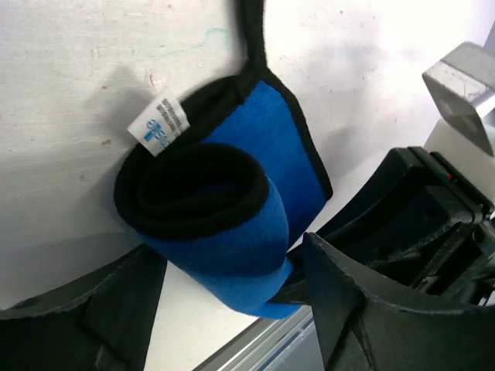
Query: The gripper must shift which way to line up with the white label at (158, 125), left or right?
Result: Left
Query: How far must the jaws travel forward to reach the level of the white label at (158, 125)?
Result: 2.1cm
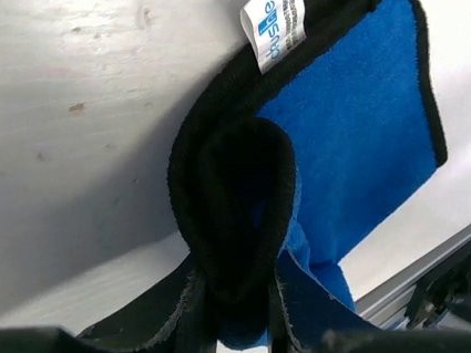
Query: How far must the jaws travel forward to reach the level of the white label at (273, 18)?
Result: 4.0cm
